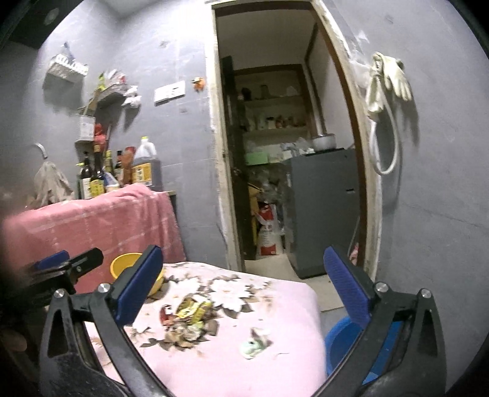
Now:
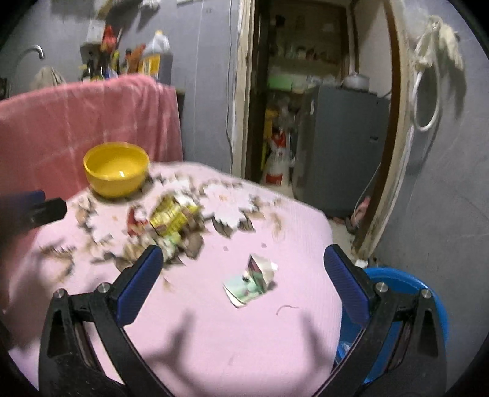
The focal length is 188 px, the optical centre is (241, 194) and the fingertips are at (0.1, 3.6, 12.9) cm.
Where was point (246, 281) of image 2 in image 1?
[252, 344]
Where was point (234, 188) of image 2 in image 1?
[233, 281]
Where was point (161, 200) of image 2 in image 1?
[183, 300]
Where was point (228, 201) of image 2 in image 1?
[230, 292]
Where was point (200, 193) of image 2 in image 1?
[208, 290]
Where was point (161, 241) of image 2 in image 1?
[190, 327]
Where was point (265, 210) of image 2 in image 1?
[259, 294]
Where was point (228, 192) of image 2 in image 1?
[229, 286]
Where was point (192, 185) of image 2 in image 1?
[201, 284]
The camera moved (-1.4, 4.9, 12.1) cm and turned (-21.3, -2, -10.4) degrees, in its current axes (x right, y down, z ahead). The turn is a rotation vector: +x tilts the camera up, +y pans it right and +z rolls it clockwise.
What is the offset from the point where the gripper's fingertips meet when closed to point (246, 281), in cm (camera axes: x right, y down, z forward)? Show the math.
Match in image 1: (252, 344)
Lens distortion: too large to triangulate
Estimated depth ≈ 19.0 cm
Right of the camera ≈ 0.6 cm
Down from the camera ≈ 9.6 cm
From the fingertips = (right, down, depth) − fingertips = (0.6, 9.6, 19.0) − (0.1, 3.6, 12.9) = (0.5, 6.0, 6.1) cm
Between the fingers? no
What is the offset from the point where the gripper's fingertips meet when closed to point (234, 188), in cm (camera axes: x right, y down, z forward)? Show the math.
Match in image 1: (233, 281)
Lens distortion: too large to triangulate
Estimated depth ≈ 34.4 cm
Right of the camera = (x − centre x) × depth ÷ focal length = (234 − 241) × 34.4 ÷ 188 = -1.3 cm
Down from the camera = (y − centre y) × depth ÷ focal length = (188 − 194) × 34.4 ÷ 188 = -1.1 cm
From the fingertips = (right, down, depth) − fingertips = (-1.3, -1.1, 34.4) − (0.1, 3.6, 12.9) = (-1.4, -4.7, 21.5) cm
Between the fingers? no
